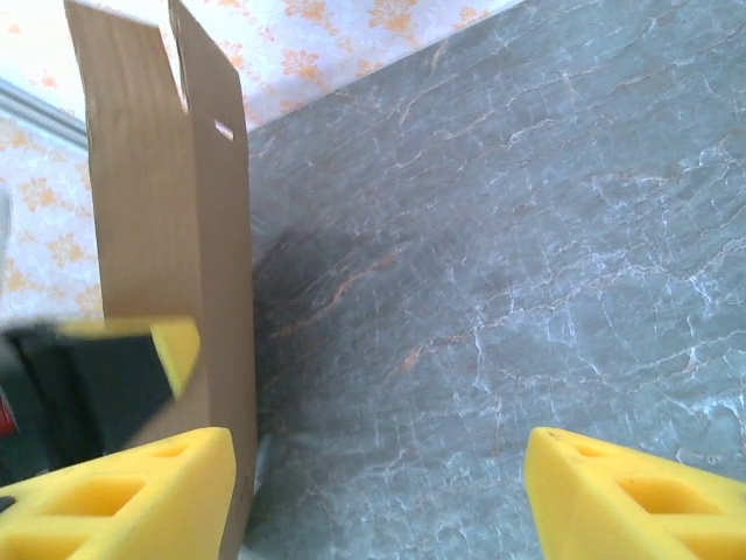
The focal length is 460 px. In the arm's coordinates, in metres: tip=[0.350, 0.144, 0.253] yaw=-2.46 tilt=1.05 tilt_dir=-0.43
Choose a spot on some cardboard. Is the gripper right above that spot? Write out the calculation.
Cardboard: at (152, 175)
Where the gripper would land: (627, 472)
Offset right in the image ≈ -0.139 m
Offset up in the image ≈ 0.132 m
Image right, in the arm's axes = (cos(yaw), sin(yaw)) = (cos(-2.46), sin(-2.46)) = (-0.777, -0.630)
Image up, in the arm's axes = (-sin(yaw), cos(yaw)) = (0.630, -0.777)
Move = offset right * image right + offset up * image up = -0.139 * (-0.777, -0.630) + 0.132 * (0.630, -0.777) = (0.191, -0.015) m
Goal = tip + move = (0.350, 0.144) + (0.191, -0.015) = (0.541, 0.129) m
Length of the move = sqrt(0.191^2 + (-0.015)^2) = 0.192 m
Lined up (within 0.02 m)? 0.192 >= 0.02, so no
